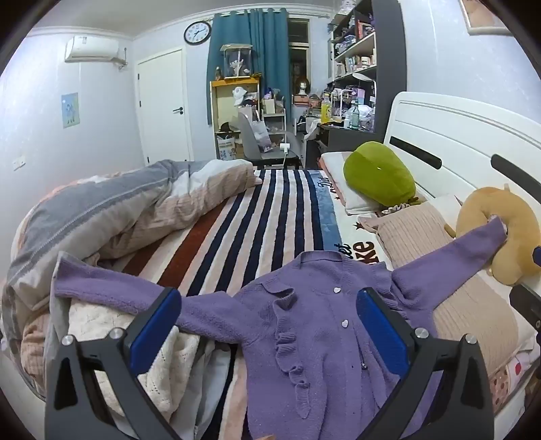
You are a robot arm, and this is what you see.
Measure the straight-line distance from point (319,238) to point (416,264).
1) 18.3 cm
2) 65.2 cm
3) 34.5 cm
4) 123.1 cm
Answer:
3) 34.5 cm
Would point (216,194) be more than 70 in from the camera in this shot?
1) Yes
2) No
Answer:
2) No
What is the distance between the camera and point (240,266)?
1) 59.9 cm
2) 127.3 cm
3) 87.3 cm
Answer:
1) 59.9 cm
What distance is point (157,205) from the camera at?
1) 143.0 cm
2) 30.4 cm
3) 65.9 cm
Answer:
3) 65.9 cm
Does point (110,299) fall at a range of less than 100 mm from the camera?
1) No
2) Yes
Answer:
1) No
